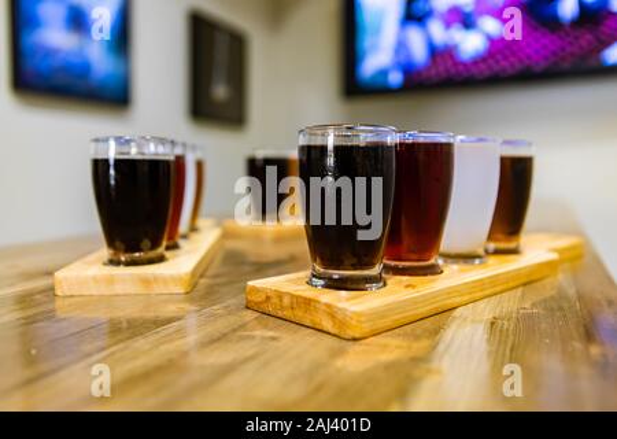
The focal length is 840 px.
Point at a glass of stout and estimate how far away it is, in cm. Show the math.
Pixel: (347, 202)
Edge pixels: (347, 288), (348, 125)
Span in the image = sqrt((348 - 347)**2 + (288 - 125)**2) = 163 px
Physical span ~ 11.0 cm
Depth = focal length * physical span / span in the image = 840 * 11.0 / 163 = 56.7 cm
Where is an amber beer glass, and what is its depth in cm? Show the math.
Pixel: (420, 202)
Edge pixels: (410, 275), (429, 132)
Span in the image = sqrt((429 - 410)**2 + (275 - 132)**2) = 144 px
Physical span ~ 10.5 cm
Depth = focal length * physical span / span in the image = 840 * 10.5 / 144 = 61.2 cm
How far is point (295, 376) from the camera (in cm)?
45.3
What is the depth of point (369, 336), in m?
0.514
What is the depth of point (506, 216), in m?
0.732
